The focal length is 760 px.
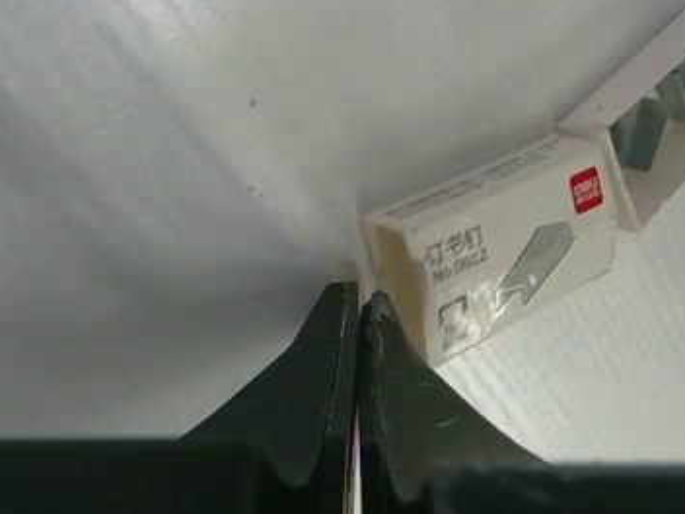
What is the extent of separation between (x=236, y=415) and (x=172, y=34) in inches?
2.49

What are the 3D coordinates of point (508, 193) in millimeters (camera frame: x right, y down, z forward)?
(32, -12, 145)

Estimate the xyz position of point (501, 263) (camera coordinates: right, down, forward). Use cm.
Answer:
(3.1, 0.1, 14.8)

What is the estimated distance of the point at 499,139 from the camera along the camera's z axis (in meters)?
0.163

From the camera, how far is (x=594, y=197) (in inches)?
6.24

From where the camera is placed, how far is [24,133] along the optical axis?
111mm

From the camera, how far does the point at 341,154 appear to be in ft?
0.467

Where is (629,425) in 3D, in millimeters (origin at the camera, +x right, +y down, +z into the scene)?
(84, 49, 224)

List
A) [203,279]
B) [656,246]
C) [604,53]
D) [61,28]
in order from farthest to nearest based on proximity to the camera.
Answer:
1. [656,246]
2. [604,53]
3. [203,279]
4. [61,28]

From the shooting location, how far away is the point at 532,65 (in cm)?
16.2

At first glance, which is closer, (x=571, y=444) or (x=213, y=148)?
(x=213, y=148)

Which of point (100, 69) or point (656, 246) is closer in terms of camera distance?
point (100, 69)

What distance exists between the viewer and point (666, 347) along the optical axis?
0.223 meters

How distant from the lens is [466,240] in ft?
0.464

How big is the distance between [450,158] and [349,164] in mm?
25

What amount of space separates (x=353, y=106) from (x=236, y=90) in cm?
2.4

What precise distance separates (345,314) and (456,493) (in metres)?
0.094

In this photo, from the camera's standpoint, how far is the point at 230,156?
13.0 centimetres

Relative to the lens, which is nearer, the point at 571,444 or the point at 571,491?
the point at 571,491

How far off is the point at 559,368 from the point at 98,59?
0.455ft

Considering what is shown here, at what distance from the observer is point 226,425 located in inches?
3.31

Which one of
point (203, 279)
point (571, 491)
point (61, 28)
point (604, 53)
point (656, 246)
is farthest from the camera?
point (656, 246)
